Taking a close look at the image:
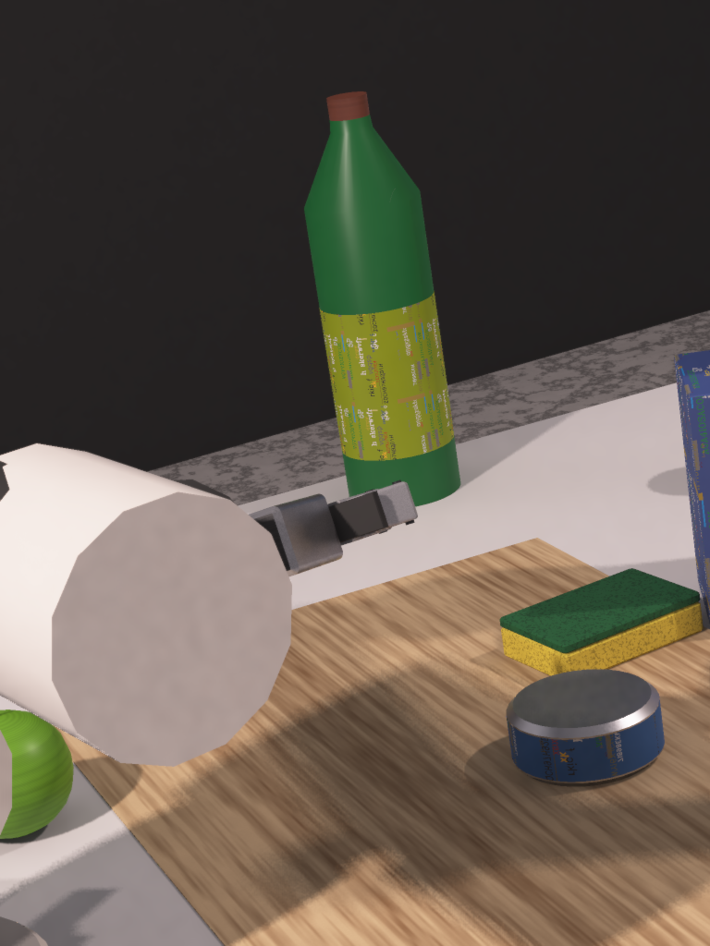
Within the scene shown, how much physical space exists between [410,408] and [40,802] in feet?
1.80

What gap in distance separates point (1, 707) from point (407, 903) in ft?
1.37

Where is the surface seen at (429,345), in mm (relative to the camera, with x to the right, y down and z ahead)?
(56, -96, 1663)

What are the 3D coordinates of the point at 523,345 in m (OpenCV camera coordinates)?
(0.344, -0.261, 4.503)

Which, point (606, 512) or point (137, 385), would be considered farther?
point (137, 385)

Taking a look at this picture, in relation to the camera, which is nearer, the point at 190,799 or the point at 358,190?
the point at 190,799

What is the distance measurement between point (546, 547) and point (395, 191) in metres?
0.29

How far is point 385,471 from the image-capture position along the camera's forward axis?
167.7cm

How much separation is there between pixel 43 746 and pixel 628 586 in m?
0.39

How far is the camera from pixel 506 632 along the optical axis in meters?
1.37

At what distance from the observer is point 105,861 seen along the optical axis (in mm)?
1194

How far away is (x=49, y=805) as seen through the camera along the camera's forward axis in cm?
121.8

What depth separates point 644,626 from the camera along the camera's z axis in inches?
52.90

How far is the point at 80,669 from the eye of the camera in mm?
832

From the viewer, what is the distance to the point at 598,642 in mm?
1328

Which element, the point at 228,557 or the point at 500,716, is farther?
the point at 500,716

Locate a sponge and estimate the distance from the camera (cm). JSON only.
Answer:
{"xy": [602, 624], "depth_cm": 133.7}

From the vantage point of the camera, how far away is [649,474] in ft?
5.50

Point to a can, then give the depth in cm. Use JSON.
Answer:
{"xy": [585, 727], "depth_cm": 118.2}
